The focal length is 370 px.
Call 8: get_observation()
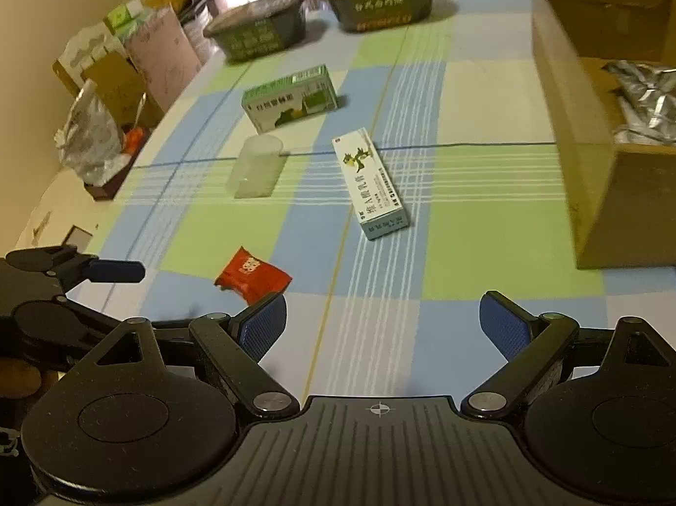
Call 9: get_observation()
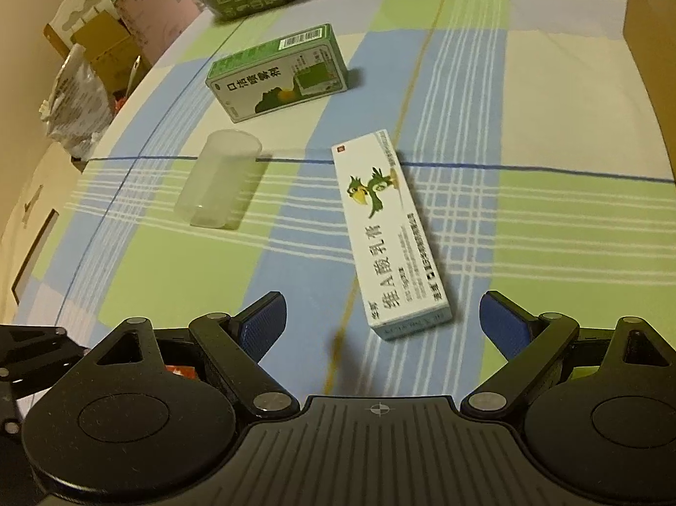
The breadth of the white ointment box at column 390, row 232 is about 3.9 cm.
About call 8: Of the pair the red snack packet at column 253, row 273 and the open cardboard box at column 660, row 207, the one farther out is the red snack packet.
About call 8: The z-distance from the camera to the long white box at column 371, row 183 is 33.4 cm.
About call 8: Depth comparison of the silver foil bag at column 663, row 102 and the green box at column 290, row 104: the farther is the green box.
